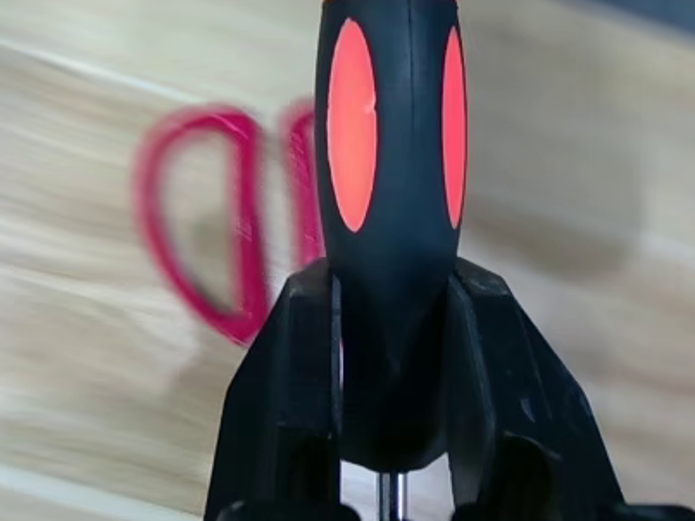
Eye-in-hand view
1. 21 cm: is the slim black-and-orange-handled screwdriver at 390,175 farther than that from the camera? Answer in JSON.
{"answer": false}
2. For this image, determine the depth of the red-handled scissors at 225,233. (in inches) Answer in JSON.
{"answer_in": 9.8}
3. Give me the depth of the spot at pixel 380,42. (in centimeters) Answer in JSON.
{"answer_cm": 11.5}
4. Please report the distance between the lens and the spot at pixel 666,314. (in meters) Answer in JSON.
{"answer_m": 0.267}
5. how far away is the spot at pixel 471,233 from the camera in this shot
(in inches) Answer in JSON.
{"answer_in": 10.4}
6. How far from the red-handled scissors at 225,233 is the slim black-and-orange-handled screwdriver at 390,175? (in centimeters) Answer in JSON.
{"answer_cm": 14.3}
